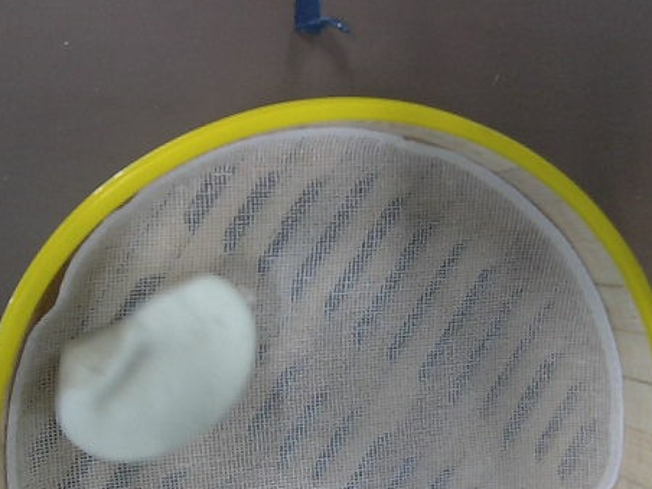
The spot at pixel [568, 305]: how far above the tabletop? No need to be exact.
3 centimetres

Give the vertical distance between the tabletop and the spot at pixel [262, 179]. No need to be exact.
3 centimetres

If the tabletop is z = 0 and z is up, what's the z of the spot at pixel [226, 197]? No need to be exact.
3 centimetres

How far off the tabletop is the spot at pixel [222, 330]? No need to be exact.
4 centimetres

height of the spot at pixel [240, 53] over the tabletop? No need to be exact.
0 centimetres

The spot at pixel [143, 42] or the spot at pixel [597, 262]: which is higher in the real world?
The spot at pixel [597, 262]

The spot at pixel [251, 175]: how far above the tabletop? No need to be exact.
3 centimetres

